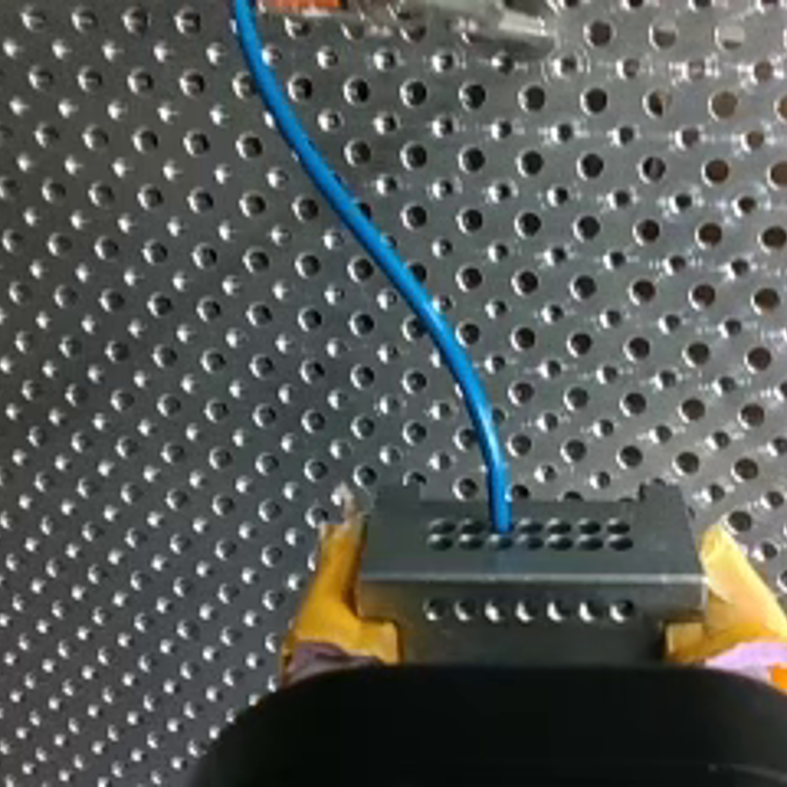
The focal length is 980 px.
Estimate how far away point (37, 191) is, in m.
0.369
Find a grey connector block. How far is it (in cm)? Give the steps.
Position in the image: (562, 591)
Opposite edges: (358, 578), (702, 574)
Span in pixels = sqrt((702 - 358)^2 + (578 - 574)^2) = 344 px
Actual span ≈ 4.3 cm
Depth = focal length * actual span / span in pixels = 980 * 4.3 / 344 = 12.2 cm
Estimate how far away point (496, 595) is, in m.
0.126
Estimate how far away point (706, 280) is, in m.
0.324
